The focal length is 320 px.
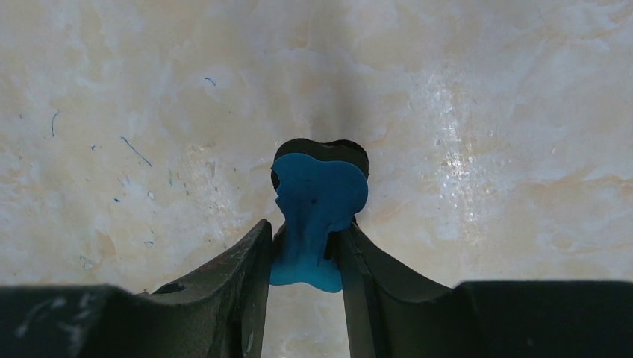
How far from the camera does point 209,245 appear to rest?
206 mm

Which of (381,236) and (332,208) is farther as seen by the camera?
(381,236)

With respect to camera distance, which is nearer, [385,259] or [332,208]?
[385,259]

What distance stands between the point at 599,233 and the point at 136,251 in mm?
275

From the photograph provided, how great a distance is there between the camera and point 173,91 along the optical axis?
176 millimetres

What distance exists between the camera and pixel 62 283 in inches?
9.37

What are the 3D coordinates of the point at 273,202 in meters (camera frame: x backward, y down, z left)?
(-0.189, 0.012, 0.025)

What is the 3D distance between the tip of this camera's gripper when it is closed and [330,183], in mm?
32

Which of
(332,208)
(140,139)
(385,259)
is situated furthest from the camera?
(140,139)

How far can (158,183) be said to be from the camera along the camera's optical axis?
0.197 metres

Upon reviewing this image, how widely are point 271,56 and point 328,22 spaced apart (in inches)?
1.29

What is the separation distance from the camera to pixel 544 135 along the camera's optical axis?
0.154m

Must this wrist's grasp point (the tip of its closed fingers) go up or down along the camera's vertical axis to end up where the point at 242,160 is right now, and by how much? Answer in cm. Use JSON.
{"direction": "up", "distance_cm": 3.2}

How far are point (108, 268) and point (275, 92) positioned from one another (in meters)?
0.176

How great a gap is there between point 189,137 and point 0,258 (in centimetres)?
19.2

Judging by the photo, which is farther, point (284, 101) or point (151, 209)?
point (151, 209)

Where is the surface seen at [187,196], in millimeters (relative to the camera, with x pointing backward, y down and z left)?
(-197, 9, 79)

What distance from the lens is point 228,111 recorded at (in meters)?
0.175

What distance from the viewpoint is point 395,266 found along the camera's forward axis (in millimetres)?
91

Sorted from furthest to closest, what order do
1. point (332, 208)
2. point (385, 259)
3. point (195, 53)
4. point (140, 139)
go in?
point (140, 139) > point (195, 53) > point (332, 208) > point (385, 259)

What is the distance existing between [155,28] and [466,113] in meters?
0.164

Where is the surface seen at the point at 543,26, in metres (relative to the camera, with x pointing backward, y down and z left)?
(-0.140, -0.068, -0.100)

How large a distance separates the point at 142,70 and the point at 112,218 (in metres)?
0.100

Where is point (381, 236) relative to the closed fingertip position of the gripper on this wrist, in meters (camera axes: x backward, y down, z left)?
(-0.036, 0.011, -0.041)

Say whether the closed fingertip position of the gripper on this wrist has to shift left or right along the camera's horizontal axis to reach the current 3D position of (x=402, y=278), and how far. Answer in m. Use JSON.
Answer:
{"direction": "right", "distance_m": 0.025}

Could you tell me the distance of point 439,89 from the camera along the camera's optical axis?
15.5cm

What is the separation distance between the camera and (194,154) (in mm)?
187
